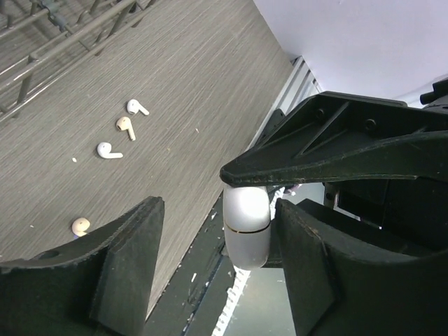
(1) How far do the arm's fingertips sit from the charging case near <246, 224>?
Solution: 31 mm
